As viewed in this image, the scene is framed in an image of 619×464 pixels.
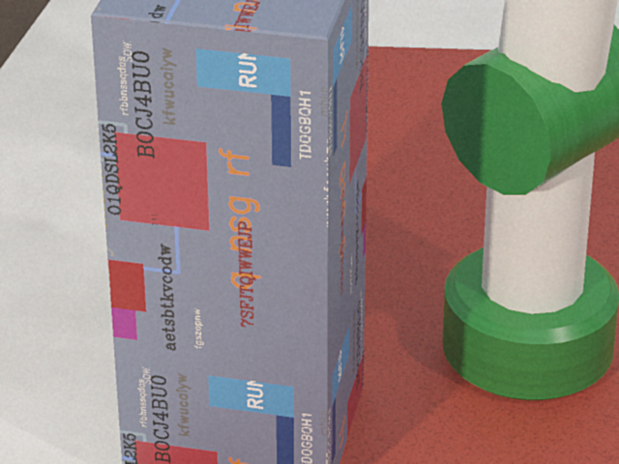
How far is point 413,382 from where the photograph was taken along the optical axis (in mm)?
848

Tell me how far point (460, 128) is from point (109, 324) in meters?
0.183

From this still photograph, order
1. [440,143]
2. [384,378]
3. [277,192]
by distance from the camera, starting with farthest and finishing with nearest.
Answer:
[440,143] → [384,378] → [277,192]

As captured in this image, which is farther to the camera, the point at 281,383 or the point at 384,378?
the point at 384,378

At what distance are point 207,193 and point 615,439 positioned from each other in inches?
7.97

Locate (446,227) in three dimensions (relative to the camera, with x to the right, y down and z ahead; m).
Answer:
(0.060, -0.002, 0.937)

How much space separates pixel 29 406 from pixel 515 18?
0.247 meters

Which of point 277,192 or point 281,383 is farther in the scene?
point 281,383

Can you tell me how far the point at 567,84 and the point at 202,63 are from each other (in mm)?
148

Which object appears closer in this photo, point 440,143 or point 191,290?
point 191,290

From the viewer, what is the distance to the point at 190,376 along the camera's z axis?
76.9 centimetres

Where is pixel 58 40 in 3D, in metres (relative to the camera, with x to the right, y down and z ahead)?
(-0.127, -0.097, 1.081)

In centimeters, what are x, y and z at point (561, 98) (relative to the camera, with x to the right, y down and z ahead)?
(9.0, -4.8, 76.6)

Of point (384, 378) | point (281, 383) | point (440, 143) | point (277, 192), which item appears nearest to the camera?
point (277, 192)

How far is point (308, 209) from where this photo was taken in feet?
2.350

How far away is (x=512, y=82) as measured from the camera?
0.763m

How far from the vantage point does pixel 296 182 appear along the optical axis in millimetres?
711

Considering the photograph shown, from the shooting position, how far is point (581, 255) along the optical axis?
2.704 ft

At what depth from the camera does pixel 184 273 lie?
743 mm

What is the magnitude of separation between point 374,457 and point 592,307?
103 millimetres

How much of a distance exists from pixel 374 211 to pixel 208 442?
0.644 feet

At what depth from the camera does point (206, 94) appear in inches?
27.52

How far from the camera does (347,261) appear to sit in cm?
77.0
